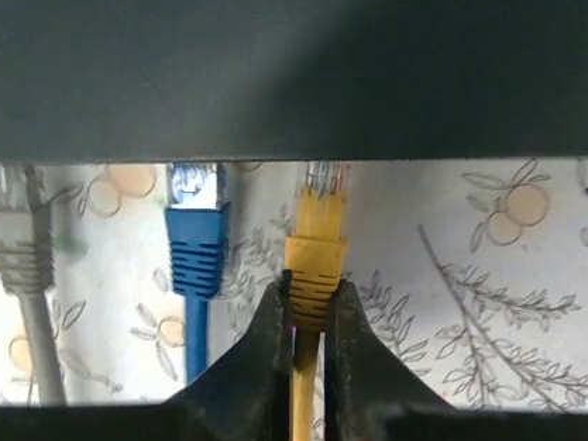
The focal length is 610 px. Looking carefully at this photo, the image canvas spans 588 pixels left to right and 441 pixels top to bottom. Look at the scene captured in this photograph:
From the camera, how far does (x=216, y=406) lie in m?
0.076

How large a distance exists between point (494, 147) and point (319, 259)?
4.3 cm

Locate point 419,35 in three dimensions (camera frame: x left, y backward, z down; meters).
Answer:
(-0.023, -0.109, -0.033)

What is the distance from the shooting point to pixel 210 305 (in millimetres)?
158

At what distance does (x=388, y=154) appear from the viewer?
4.55 inches

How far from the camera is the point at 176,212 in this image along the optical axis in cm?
13.6

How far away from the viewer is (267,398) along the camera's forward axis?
0.079 metres

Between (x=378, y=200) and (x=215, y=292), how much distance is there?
44 millimetres

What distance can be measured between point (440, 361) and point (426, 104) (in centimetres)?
7.2

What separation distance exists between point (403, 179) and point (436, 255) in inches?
0.81

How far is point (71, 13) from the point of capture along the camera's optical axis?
0.114m

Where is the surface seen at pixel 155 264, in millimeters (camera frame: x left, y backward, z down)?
(35, -157, 11)

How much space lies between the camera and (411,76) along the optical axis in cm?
11.1

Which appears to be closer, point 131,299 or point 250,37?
point 250,37

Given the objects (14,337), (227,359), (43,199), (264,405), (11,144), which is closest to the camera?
(264,405)

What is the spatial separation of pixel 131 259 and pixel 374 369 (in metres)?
0.087

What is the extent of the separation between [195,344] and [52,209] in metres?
0.050

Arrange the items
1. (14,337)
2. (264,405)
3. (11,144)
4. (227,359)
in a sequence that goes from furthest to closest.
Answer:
1. (14,337)
2. (11,144)
3. (227,359)
4. (264,405)

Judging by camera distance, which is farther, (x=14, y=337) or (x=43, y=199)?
(x=14, y=337)

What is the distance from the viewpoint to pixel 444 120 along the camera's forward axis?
113mm

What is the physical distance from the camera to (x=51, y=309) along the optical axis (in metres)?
0.165

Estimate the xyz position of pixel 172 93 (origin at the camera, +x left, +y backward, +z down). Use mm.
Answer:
(23, -116, -24)

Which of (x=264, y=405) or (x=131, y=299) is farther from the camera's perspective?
(x=131, y=299)
